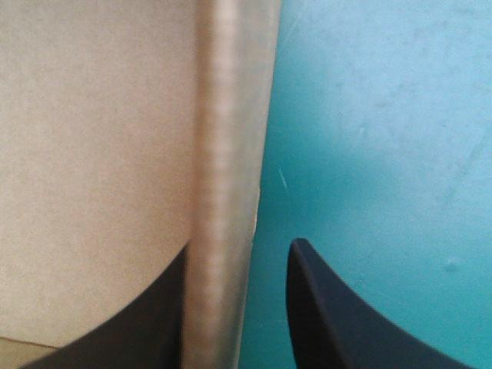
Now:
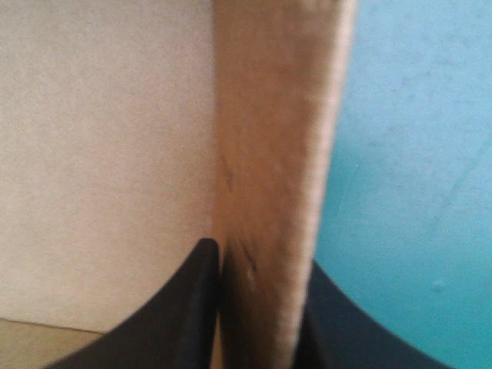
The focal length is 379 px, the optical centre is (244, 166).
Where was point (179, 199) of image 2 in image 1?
[163, 169]
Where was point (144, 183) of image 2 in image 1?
[124, 151]
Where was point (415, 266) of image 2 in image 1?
[426, 242]
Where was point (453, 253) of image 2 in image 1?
[469, 227]
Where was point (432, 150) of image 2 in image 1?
[446, 109]
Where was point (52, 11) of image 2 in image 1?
out of view
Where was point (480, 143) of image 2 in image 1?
out of view
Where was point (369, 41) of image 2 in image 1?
out of view
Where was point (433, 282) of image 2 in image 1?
[445, 260]
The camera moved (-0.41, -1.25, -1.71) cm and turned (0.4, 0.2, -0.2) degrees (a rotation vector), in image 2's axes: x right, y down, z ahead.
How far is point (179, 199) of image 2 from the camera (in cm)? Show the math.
In image 1: (163, 169)
Lens distortion: small
With the camera's turn undone = (163, 169) rotated by (-0.4, -0.2, 0.2) degrees = (162, 171)
Disparity in y = 171 - 199 = -28 px
Pixels from centre = 171 - 166 = 5 px
Depth = (focal length * move down - pixels from centre * move ahead) / disparity = (379 * (-1.25) - 5 * (-1.71)) / (-28) = (-473.75 - (-8.55)) / (-28) = -465.2 / (-28) = 16.6 cm
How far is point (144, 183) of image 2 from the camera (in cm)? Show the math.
In image 1: (124, 151)
Lens distortion: small
With the camera's turn undone = (124, 151) rotated by (-0.4, -0.2, 0.2) degrees = (123, 153)
Disparity in y = 153 - 183 = -30 px
Pixels from centre = 153 - 166 = -13 px
Depth = (focal length * move down - pixels from centre * move ahead) / disparity = (379 * (-1.25) - (-13) * (-1.71)) / (-30) = (-473.75 - 22.23) / (-30) = -495.98 / (-30) = 16.5 cm
